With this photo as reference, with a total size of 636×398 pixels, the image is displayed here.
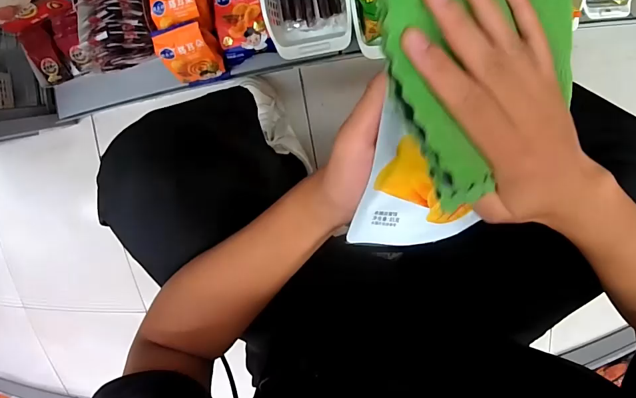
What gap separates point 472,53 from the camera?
0.185 m

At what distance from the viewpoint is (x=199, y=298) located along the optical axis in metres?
0.318

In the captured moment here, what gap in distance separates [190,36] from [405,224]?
1.494ft

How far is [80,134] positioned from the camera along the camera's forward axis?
83.9cm

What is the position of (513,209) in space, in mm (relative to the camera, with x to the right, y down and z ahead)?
(115, 9, 223)

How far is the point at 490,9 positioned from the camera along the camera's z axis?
0.608ft

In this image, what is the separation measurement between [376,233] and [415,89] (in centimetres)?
12.2

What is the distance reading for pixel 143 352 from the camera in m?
0.329

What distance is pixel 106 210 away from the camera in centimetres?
34.1

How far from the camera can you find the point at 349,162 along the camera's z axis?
24.2 cm

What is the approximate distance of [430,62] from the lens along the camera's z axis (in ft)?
0.613

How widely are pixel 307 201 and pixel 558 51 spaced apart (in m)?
0.197

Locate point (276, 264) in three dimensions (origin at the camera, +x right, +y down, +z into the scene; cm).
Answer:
(-3.2, 5.0, 30.7)

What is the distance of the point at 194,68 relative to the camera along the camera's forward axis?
627 mm

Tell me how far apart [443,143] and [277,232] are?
0.492 ft

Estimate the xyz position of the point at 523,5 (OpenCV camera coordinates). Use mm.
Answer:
(119, -110, 197)
